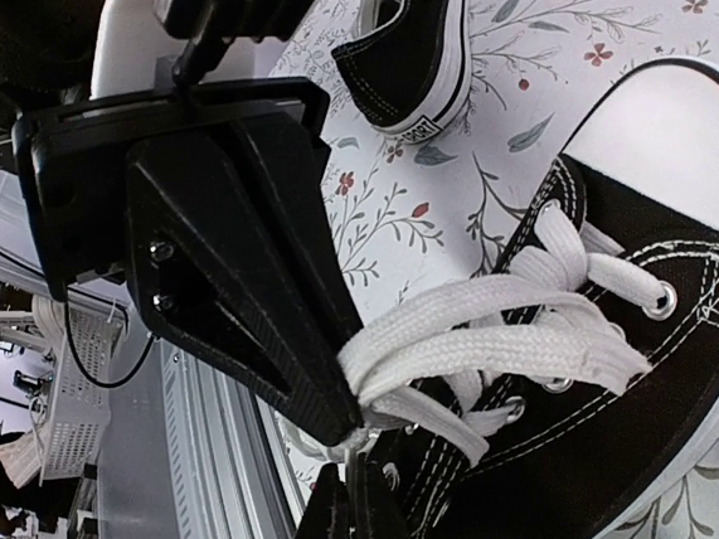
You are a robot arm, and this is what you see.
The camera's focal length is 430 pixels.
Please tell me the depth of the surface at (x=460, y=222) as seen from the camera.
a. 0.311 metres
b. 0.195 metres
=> b.
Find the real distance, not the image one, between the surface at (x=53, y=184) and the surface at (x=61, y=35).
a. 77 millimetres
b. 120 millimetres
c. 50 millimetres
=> a.
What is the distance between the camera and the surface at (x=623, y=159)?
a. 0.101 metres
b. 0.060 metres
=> a.
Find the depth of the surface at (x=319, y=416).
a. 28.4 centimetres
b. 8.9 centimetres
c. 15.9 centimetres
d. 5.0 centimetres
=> b.
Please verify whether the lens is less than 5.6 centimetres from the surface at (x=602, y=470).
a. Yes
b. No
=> b.
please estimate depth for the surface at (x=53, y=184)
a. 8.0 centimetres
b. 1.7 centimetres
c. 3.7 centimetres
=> a.
